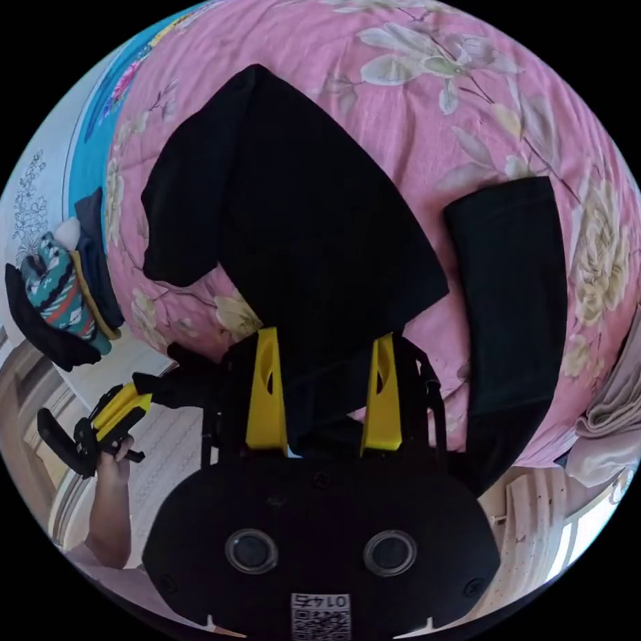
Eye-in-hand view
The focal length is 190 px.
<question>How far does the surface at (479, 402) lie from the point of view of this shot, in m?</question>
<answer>0.153</answer>
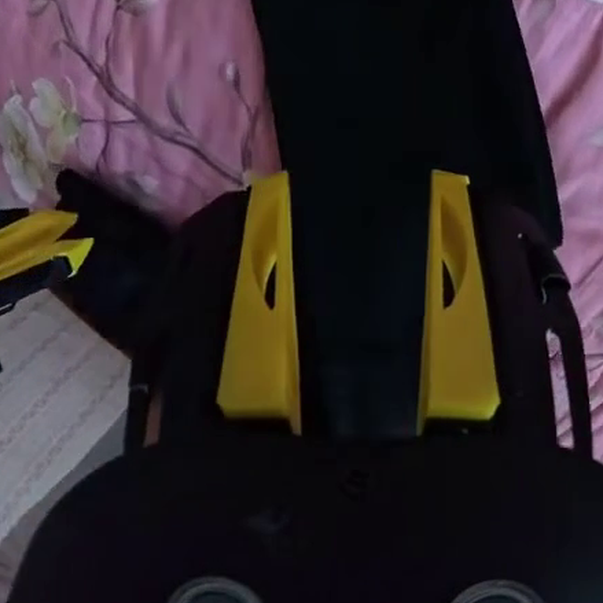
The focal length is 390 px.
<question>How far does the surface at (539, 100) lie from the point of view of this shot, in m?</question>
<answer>0.157</answer>
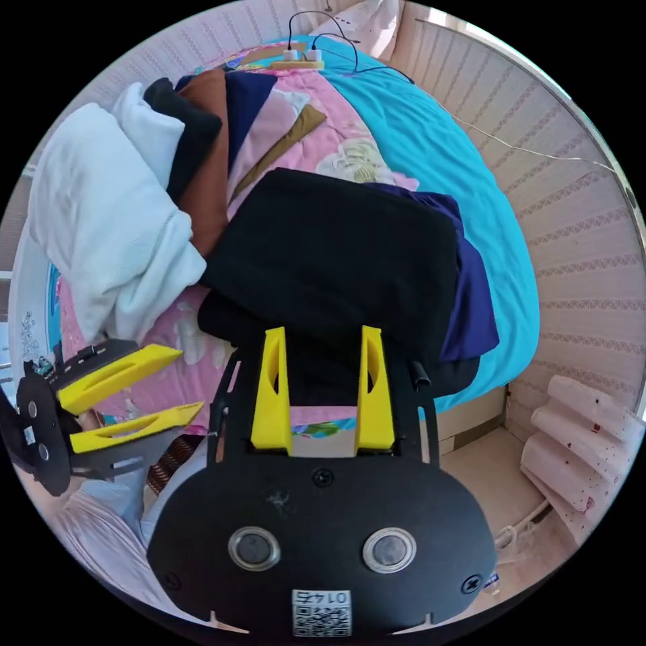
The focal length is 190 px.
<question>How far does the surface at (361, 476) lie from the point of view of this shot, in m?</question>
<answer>0.043</answer>
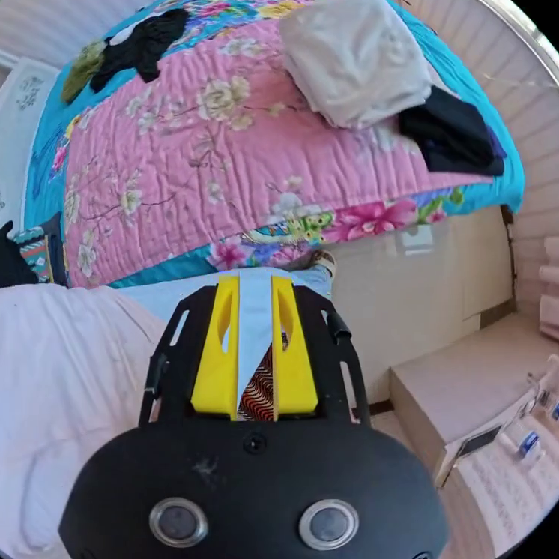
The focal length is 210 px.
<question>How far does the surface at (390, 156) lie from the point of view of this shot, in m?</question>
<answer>0.400</answer>
